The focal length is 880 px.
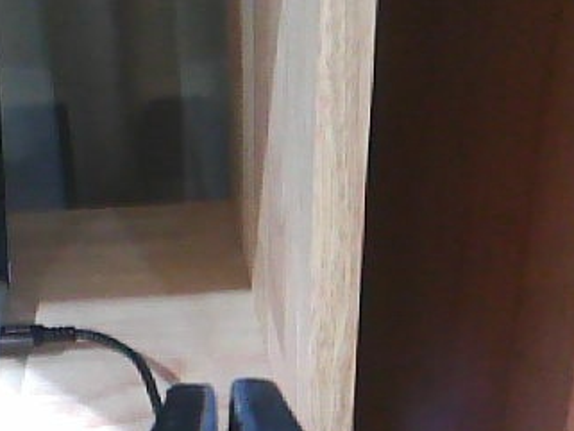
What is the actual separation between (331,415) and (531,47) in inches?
8.54

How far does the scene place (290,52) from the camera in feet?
1.04

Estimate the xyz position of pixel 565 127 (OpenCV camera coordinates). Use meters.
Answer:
(0.116, -0.037, 0.381)

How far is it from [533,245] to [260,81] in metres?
0.15

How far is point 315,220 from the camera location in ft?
0.97

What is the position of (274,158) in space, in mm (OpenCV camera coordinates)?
(-5, -24, 374)

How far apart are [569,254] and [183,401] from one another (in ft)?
1.01

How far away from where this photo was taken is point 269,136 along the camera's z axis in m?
0.38

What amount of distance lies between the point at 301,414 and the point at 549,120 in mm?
175

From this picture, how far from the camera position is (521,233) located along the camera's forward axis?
434 millimetres

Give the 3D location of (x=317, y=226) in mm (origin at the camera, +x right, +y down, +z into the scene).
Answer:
(10, 4, 295)

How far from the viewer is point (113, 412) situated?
1.291ft

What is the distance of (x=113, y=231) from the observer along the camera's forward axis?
1.892 feet

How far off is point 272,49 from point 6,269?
21.6 centimetres

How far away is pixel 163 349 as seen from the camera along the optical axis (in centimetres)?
44.4

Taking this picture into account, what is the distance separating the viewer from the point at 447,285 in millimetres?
542

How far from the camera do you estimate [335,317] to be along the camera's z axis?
1.023 feet
